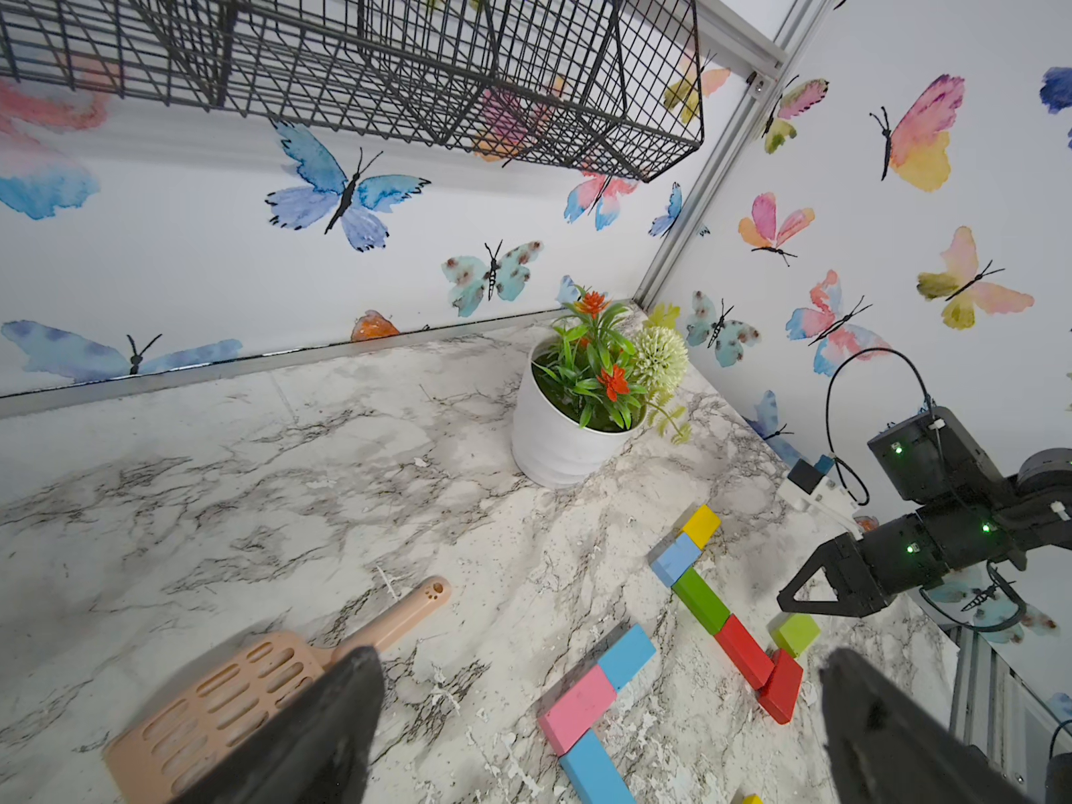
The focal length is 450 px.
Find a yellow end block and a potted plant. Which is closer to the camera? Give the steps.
Yellow end block: pixel (702, 523), depth ≈ 54.1 cm
Potted plant: pixel (599, 378), depth ≈ 39.3 cm
Compare the depths: 39.3 < 54.1
Closer to the camera: potted plant
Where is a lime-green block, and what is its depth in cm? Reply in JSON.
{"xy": [693, 590], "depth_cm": 47.1}
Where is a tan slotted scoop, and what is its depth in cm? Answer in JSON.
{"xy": [166, 752], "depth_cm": 24.1}
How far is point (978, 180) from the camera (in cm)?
56.8
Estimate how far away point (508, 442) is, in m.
0.504
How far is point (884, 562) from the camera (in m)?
0.396
